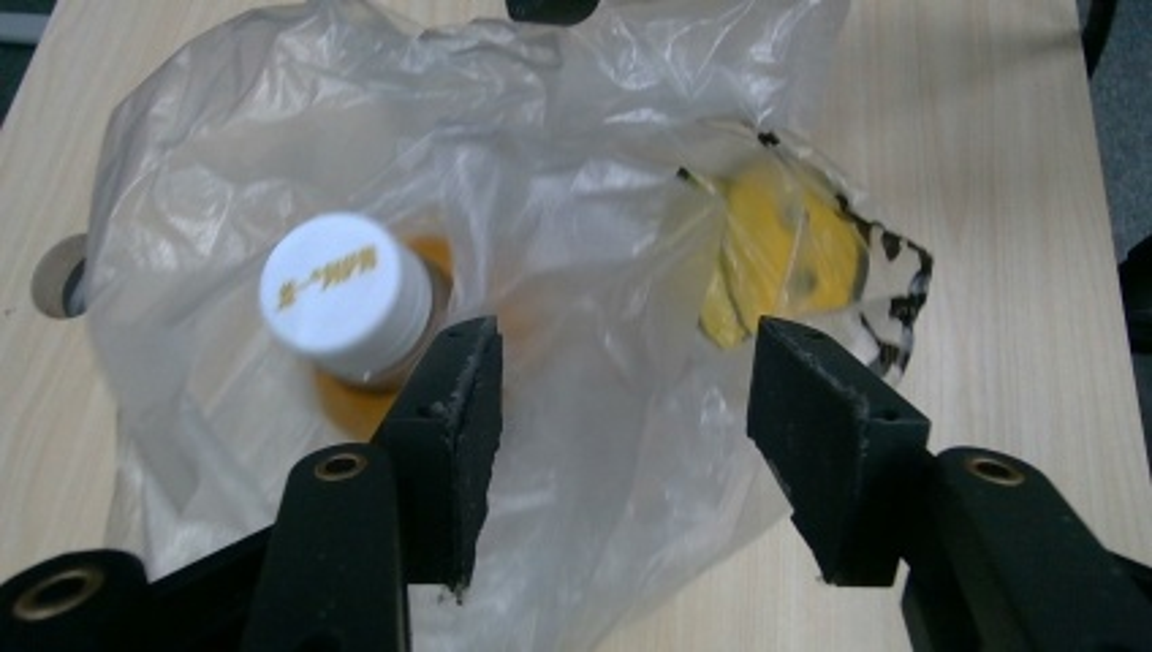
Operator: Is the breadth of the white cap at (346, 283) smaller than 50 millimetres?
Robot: yes
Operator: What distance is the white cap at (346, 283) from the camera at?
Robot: 11.2 centimetres
